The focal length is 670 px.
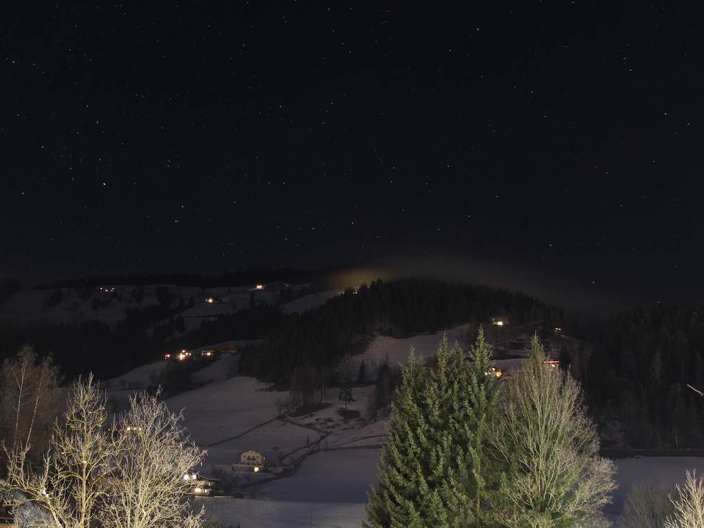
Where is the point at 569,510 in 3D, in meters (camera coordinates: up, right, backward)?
(-8.00, 6.96, -22.59)

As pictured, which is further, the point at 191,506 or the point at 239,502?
the point at 239,502

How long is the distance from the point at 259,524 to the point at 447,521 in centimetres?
4656

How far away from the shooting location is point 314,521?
64.2m

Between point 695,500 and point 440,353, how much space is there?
894 centimetres

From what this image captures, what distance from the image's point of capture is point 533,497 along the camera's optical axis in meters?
22.1

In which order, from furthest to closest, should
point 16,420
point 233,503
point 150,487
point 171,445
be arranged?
point 233,503 > point 16,420 > point 171,445 > point 150,487

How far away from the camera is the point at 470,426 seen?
76.9 feet

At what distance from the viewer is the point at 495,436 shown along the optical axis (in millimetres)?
23537

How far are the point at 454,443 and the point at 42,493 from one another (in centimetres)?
1396

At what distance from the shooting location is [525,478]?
22.2m

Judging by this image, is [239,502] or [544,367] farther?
[239,502]

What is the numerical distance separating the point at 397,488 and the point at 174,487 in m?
8.17

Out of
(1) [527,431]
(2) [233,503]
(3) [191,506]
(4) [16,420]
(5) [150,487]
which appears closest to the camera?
(5) [150,487]

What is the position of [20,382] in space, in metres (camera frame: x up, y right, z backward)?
(-8.19, -22.73, -43.85)

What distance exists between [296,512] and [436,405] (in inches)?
1966

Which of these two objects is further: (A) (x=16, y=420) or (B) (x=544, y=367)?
(A) (x=16, y=420)

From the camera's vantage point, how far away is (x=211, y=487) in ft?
245

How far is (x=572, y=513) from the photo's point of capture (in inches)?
894

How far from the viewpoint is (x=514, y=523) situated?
22131mm

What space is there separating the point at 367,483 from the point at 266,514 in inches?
692

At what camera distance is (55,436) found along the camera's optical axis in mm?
34443

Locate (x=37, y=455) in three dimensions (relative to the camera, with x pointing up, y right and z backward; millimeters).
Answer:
(-12932, -21208, -43233)
